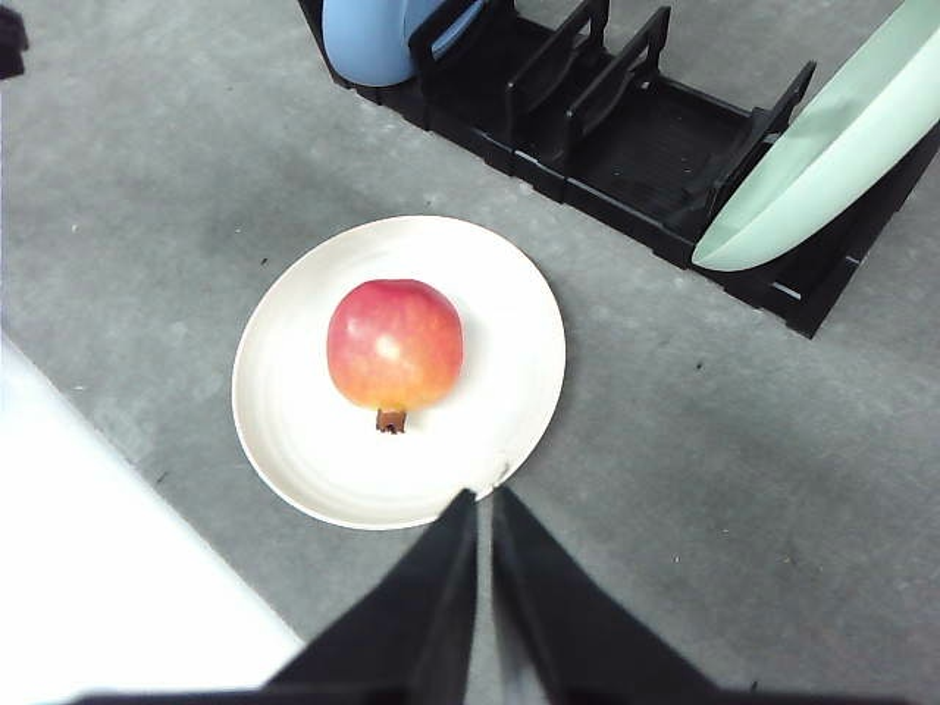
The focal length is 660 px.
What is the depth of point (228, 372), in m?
0.44
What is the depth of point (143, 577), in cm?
38.7
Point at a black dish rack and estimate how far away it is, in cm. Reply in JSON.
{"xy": [622, 143], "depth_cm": 45.9}
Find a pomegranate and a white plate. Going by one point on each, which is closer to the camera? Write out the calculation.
Pomegranate: pixel (392, 337), depth ≈ 36.1 cm
White plate: pixel (312, 444), depth ≈ 40.0 cm
Depths: 36.1 < 40.0
Answer: pomegranate
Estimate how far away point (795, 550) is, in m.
0.34
